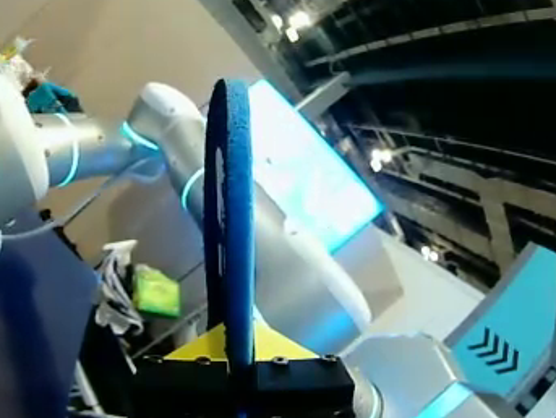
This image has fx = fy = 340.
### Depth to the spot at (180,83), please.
about 206.8 cm

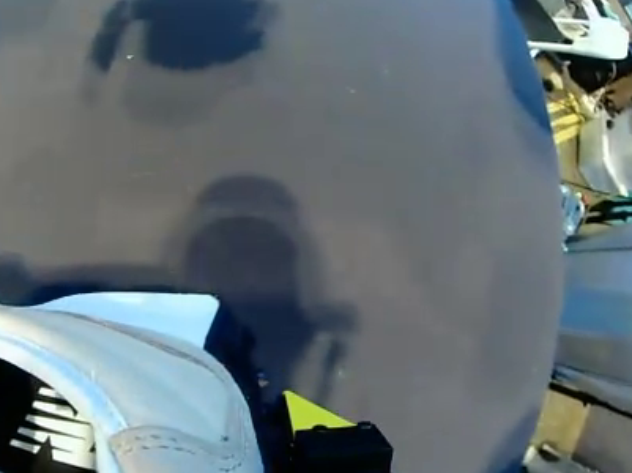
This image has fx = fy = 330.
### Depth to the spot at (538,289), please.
about 25.4 cm

